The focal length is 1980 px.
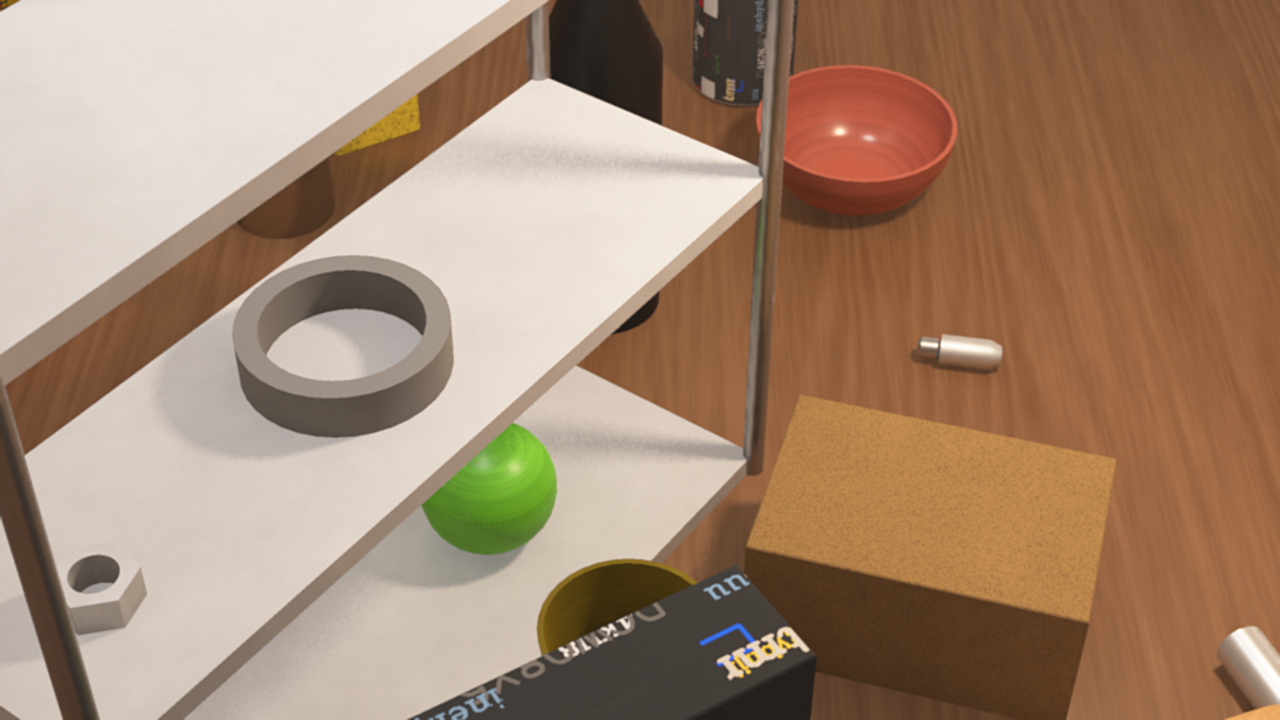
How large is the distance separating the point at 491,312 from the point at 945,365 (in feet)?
1.293

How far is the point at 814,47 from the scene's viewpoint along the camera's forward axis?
4.908ft

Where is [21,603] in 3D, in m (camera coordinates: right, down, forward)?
(-0.250, 0.098, 0.802)

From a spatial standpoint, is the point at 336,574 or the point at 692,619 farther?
the point at 336,574

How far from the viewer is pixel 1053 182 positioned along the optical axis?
4.502 ft

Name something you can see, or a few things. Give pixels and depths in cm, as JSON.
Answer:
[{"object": "plug", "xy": [961, 351], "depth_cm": 121.8}]

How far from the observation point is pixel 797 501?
1026 millimetres

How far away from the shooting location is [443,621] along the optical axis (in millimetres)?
1061

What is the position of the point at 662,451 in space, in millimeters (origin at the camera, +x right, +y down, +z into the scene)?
(13, 53, 1158)

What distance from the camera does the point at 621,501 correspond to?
1128 millimetres

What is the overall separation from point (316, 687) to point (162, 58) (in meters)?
0.409

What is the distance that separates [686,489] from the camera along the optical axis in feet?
3.724

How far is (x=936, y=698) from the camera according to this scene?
3.402ft

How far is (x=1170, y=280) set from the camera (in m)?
1.294

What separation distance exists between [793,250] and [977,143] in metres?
0.183

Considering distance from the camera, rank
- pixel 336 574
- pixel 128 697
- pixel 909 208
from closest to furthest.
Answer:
pixel 128 697 → pixel 336 574 → pixel 909 208

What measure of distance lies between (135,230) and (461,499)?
16.54 inches

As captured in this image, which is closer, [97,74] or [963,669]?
[97,74]
